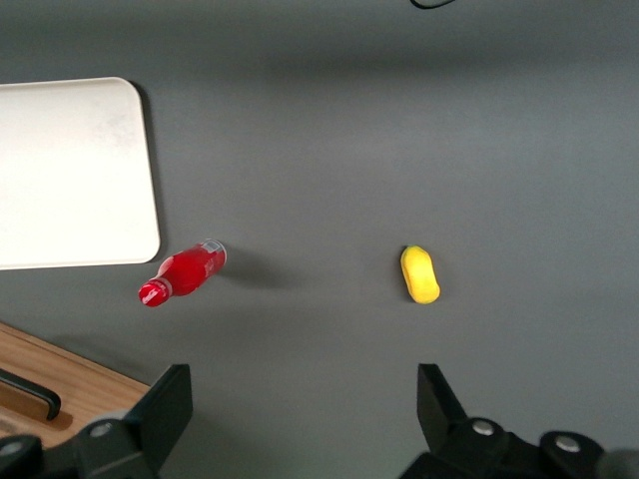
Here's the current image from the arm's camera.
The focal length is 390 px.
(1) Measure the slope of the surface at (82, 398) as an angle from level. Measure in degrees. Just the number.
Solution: 78
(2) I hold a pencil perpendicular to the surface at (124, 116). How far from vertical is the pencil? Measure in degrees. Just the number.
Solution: 0
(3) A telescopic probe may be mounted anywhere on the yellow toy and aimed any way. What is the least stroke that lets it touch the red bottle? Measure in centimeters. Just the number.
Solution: 25.1
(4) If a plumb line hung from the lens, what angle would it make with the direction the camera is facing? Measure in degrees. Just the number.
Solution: 10
